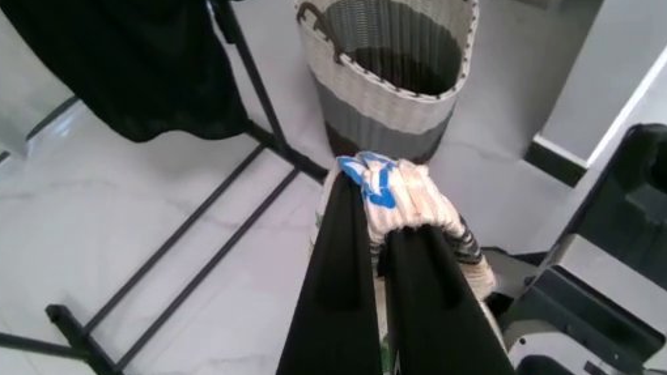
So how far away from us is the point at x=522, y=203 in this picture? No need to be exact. 108 cm
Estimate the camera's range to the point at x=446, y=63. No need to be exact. 103 cm
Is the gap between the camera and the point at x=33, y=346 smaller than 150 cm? yes
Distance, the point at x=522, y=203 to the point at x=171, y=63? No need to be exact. 87 cm
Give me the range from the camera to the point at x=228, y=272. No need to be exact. 110 cm
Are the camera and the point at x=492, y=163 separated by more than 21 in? yes
